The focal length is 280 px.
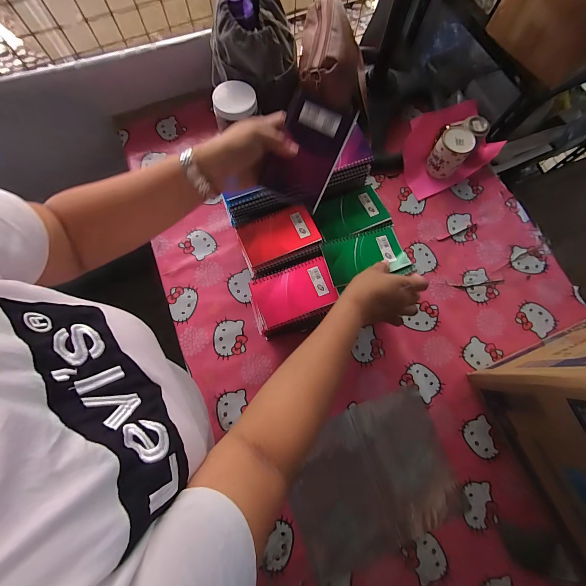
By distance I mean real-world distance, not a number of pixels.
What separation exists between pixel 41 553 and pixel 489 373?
0.65 m

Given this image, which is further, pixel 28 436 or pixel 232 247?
pixel 232 247

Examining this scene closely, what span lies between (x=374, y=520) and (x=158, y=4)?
1.17 meters

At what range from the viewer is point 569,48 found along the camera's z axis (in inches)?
22.20

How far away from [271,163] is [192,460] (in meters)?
0.34

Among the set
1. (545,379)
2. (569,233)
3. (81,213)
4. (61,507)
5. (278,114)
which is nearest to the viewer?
(61,507)

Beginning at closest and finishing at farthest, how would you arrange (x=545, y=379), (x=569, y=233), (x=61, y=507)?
(x=61, y=507), (x=545, y=379), (x=569, y=233)

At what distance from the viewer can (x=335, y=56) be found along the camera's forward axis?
2.076ft

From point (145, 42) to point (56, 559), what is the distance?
937 millimetres

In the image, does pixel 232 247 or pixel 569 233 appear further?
pixel 569 233

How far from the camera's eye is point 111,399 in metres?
0.23

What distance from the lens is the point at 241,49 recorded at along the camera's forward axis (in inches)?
23.50

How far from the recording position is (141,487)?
0.613ft

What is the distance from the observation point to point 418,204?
74.1cm

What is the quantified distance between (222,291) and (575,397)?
0.63m

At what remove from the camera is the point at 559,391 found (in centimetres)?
40.3

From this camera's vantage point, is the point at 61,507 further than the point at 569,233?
No

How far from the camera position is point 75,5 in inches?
22.99

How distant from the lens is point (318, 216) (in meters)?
0.56

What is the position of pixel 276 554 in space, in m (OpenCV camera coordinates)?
(-0.030, 0.486, 0.530)

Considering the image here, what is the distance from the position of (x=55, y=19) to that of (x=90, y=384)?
80.9cm

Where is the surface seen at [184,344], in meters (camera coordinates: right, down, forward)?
(-0.239, 0.113, 0.631)

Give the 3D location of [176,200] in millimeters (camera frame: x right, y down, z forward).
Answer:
(-138, -110, 340)
